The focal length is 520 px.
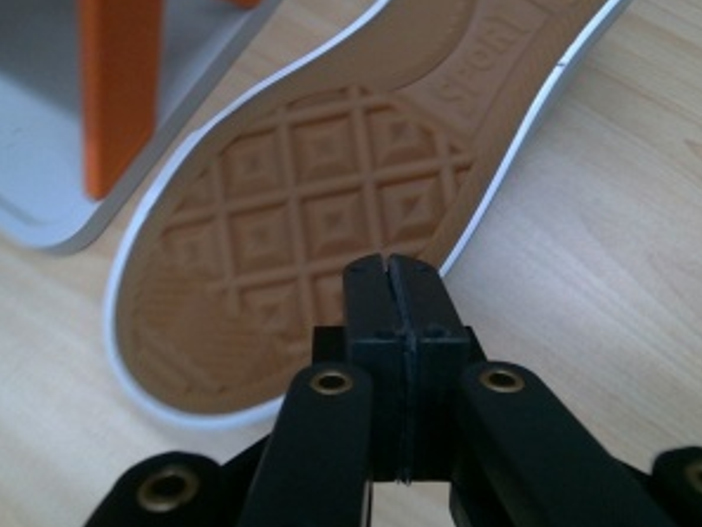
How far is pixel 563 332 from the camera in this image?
204 millimetres

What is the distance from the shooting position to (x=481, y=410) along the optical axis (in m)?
0.068

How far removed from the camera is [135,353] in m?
0.171

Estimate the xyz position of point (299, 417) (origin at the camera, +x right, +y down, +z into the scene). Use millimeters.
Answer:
(-7, 20, 66)

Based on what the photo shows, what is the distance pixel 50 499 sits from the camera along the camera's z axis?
19.2 centimetres

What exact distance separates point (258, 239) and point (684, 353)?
0.557 feet

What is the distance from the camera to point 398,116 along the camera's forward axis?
159 millimetres

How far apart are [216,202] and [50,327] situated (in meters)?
0.101

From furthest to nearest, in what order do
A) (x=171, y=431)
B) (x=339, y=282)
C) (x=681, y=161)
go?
(x=681, y=161) → (x=171, y=431) → (x=339, y=282)

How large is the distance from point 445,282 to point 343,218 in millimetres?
69

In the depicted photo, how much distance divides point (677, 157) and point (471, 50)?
122 mm

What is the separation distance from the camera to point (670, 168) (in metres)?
0.220

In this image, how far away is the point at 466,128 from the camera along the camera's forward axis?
0.519 feet

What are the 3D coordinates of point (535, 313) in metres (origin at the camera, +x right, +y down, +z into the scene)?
(0.074, 0.020, 0.206)

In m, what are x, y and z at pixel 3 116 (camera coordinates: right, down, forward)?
(-0.150, -0.064, 0.218)

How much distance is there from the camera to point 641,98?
228 mm

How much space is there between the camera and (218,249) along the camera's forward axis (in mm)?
164

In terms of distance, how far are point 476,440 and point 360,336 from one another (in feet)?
0.079

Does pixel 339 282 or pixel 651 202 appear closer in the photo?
pixel 339 282

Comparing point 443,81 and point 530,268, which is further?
point 530,268

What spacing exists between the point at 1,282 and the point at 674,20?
0.321 metres

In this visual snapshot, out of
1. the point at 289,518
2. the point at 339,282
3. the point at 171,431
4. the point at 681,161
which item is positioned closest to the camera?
the point at 289,518

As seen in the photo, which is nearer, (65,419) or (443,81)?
(443,81)
